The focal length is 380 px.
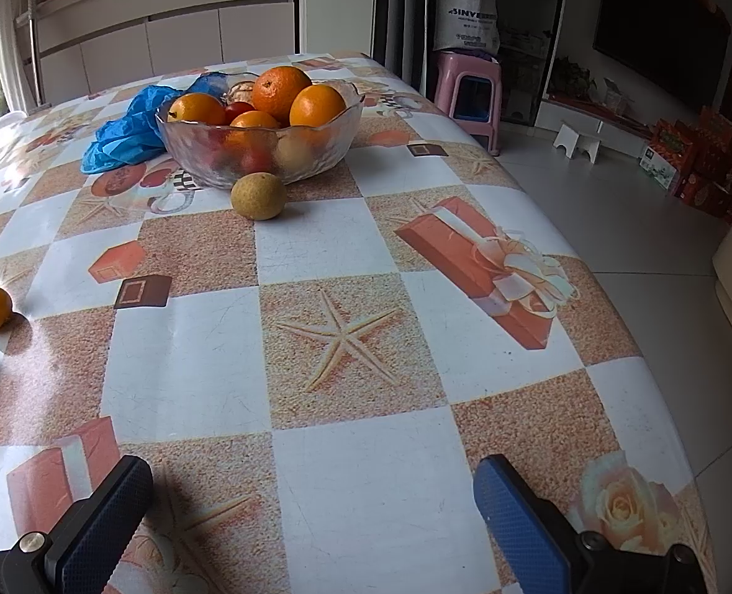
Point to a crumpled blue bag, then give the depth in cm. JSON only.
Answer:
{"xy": [129, 131], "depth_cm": 22.6}

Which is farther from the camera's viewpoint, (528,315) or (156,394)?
(528,315)

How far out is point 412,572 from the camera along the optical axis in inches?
3.48

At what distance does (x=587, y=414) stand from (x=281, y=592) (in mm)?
126

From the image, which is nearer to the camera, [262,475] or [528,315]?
[262,475]

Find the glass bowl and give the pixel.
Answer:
[259,134]

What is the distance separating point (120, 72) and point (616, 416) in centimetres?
174.5

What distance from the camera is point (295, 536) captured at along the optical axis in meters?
0.092

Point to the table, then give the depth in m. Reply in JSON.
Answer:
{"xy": [334, 506], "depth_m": 0.100}

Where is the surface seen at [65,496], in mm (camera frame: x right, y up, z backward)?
(-98, -64, -84)

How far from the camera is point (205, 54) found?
1.197 meters

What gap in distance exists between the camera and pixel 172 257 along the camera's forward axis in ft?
0.550

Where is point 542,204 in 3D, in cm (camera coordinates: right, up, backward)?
(72.2, 39.1, -141.4)

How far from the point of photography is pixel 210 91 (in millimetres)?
234

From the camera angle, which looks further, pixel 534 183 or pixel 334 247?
pixel 534 183

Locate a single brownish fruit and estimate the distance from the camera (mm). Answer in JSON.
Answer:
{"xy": [259, 196], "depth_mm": 178}

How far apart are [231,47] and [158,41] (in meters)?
0.294

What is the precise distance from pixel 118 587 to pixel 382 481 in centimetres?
9.0

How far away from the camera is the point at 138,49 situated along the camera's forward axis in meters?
1.076

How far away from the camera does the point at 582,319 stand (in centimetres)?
16.1

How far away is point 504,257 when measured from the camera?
18.5 cm
